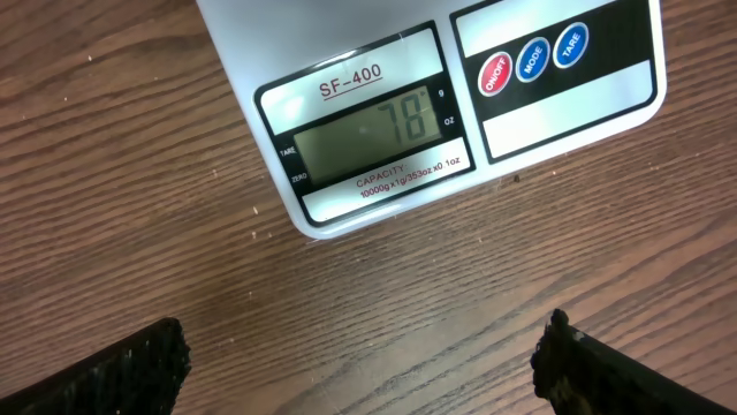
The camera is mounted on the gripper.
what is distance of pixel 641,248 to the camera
Around 16.9cm.
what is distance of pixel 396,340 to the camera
Around 17.4cm.
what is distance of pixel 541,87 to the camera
Around 13.7cm.
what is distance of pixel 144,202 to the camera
Around 15.8cm.
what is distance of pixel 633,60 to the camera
Around 13.7cm.
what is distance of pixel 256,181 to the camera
Around 15.8cm.
